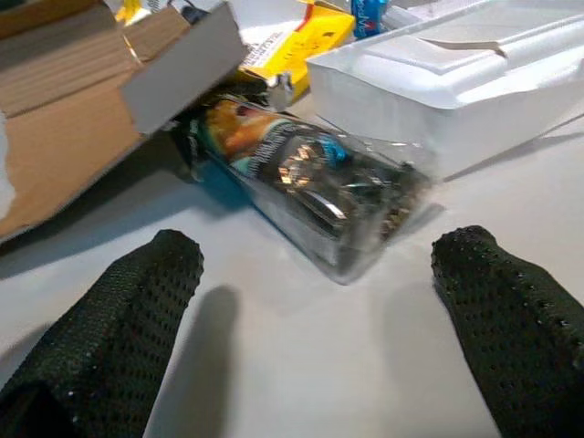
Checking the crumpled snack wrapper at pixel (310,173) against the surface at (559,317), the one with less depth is the surface at (559,317).
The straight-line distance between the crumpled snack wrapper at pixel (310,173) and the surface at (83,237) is 0.111 m.
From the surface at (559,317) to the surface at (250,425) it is 0.072 m.
